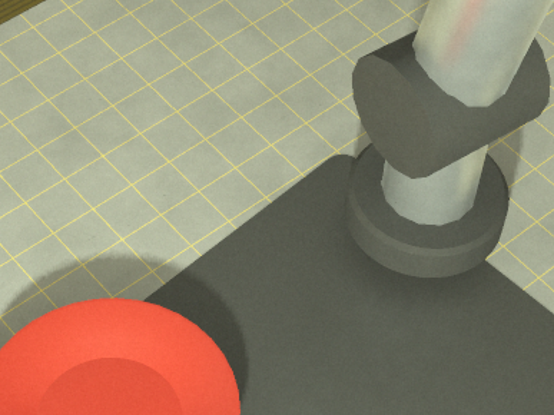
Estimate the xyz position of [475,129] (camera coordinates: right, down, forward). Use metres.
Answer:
(0.131, -0.051, 0.998)

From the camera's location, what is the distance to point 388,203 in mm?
1109

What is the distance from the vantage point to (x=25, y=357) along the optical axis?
1039 millimetres

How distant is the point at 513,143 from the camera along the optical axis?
3.923 feet

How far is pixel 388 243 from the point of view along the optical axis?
109.2cm

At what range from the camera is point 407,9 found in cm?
127.9

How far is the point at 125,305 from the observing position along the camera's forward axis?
3.486 ft

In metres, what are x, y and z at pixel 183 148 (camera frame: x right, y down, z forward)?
(-0.072, -0.046, 1.177)

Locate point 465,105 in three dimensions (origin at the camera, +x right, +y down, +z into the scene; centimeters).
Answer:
(12.3, -6.7, 98.6)

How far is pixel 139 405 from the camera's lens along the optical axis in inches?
40.70

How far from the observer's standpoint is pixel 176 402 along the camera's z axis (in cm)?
103.7

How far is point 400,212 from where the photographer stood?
110.1 cm
